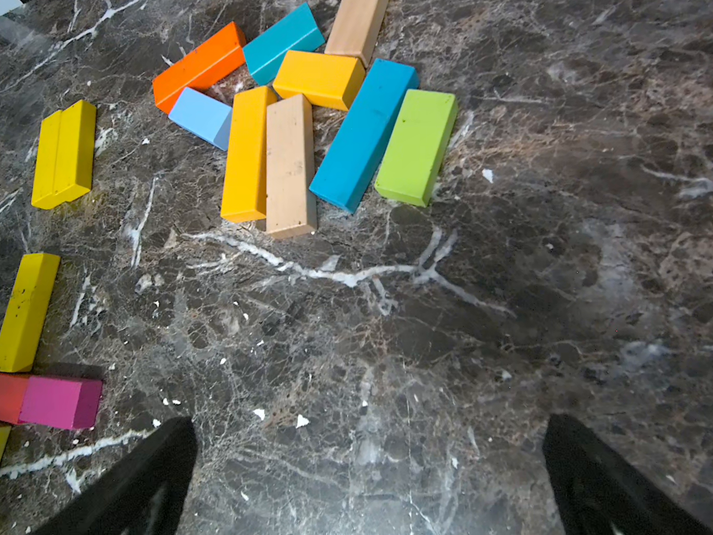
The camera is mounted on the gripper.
How much farther forward along the approach axis is the pink block at column 59, row 400 than the fingertips? -> about 0.106 metres
How much farther forward along the approach axis is the yellow block at column 39, row 265 than the fingertips? -> about 0.187 metres
How much farther forward along the approach axis is the tan block at column 292, row 213 than the fingertips? -> about 0.136 metres
